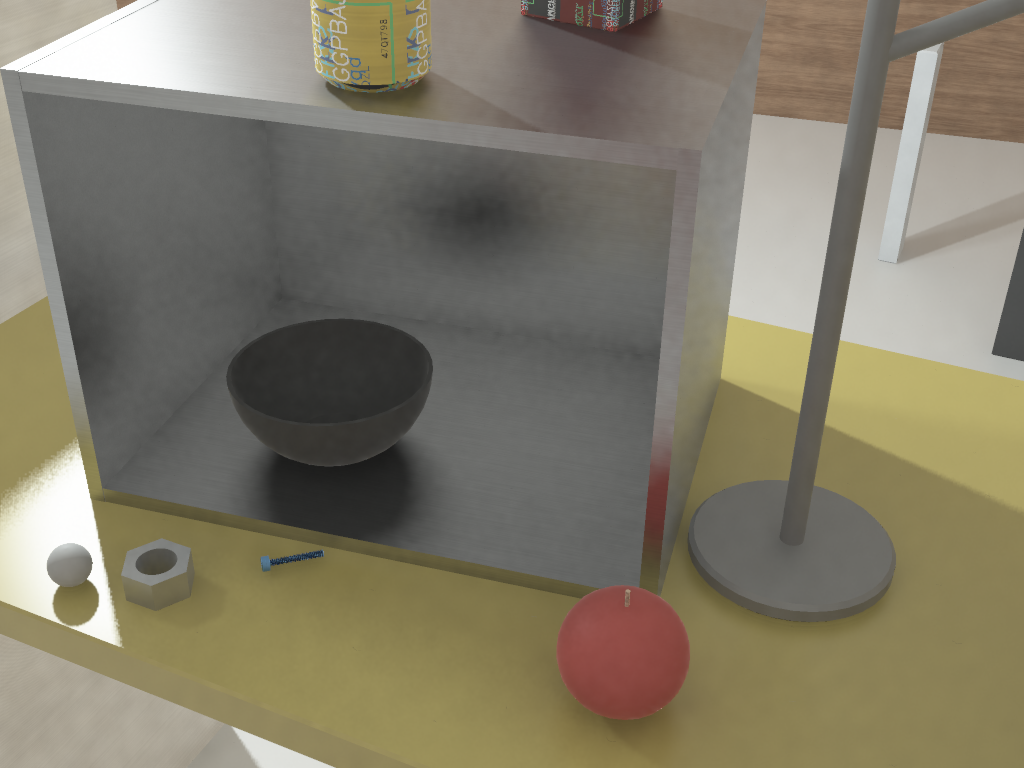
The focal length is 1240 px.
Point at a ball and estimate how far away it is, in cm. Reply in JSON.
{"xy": [69, 564], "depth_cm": 75.1}
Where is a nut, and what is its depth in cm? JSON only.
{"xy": [158, 574], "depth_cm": 74.6}
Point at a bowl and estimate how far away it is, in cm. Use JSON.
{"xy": [330, 389], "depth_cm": 91.6}
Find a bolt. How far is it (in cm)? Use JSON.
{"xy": [288, 559], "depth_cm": 78.2}
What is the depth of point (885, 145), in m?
3.617
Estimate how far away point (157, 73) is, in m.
0.680
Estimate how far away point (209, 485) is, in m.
0.837
